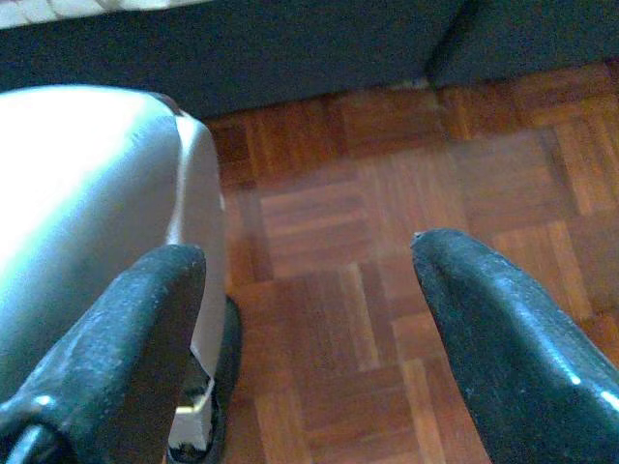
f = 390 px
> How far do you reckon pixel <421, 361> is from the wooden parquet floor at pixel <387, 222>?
18.9 cm
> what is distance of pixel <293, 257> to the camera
52.3 cm
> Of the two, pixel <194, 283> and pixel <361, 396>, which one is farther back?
pixel <361, 396>
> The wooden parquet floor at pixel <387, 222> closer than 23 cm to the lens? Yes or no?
no
